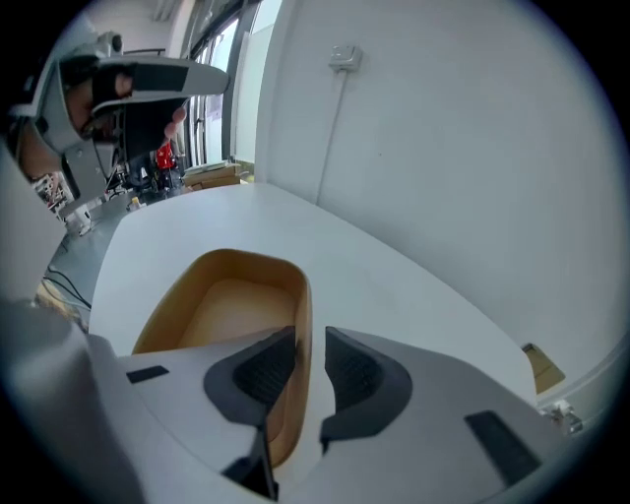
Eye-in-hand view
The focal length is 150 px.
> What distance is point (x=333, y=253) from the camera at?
31.5 centimetres.
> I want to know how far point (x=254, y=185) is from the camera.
59.5 centimetres.
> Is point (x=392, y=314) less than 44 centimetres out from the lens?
Yes.
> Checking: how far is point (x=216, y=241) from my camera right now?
27.8 centimetres.
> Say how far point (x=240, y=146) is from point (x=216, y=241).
138.4 centimetres.
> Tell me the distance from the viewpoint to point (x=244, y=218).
36.6 centimetres.
